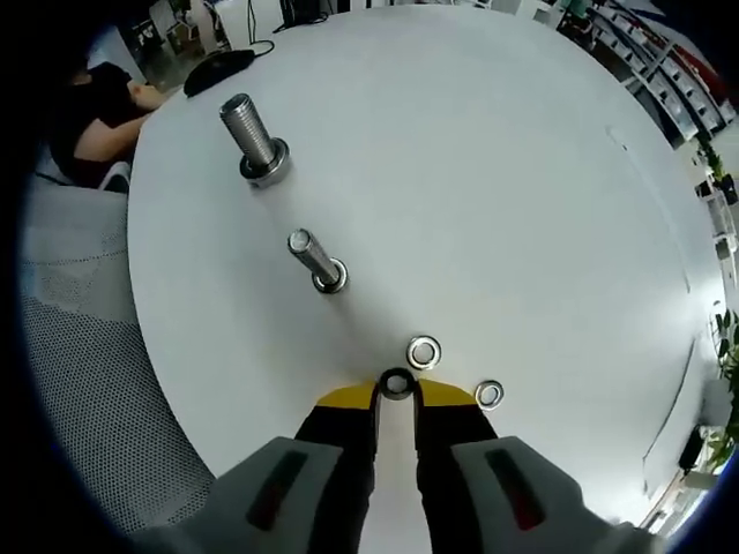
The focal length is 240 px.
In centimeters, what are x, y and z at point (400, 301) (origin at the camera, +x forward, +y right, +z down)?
(14.0, 1.0, 1.6)

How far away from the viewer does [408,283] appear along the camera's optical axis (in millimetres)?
142

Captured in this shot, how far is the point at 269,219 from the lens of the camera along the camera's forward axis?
0.148 m

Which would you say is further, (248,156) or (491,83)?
(491,83)

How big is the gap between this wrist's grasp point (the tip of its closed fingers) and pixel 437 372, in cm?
2.2

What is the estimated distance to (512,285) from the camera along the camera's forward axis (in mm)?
145

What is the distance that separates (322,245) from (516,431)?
18.4 centimetres

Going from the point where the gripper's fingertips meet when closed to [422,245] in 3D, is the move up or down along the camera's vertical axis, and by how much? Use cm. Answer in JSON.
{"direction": "up", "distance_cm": 7.4}

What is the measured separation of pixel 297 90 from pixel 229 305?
0.684 ft

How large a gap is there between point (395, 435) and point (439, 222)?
13.8 centimetres

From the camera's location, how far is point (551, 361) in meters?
0.134

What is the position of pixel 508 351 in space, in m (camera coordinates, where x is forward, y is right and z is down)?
(0.136, 0.082, 0.050)

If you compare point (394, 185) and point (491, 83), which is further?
point (491, 83)

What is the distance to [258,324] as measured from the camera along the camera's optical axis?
13.4cm

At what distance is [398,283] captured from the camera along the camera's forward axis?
0.142 metres

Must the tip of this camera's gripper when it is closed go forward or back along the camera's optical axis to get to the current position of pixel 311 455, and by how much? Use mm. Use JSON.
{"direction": "back", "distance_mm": 75}

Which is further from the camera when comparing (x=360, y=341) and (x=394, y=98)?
(x=394, y=98)

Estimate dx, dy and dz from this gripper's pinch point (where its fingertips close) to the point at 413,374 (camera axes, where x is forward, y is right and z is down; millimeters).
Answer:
(4, 7, 3)

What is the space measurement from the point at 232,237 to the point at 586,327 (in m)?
0.278

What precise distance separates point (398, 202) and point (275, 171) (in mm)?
84

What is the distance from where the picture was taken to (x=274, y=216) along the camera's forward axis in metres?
0.149

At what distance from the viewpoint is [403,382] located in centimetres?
12.5

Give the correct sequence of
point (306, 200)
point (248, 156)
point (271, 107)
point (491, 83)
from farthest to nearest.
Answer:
1. point (491, 83)
2. point (271, 107)
3. point (306, 200)
4. point (248, 156)

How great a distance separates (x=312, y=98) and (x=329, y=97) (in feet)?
0.055

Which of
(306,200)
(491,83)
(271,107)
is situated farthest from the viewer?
(491,83)

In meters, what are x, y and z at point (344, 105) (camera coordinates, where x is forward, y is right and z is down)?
(0.173, -0.033, -0.148)

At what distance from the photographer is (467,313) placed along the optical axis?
140 millimetres
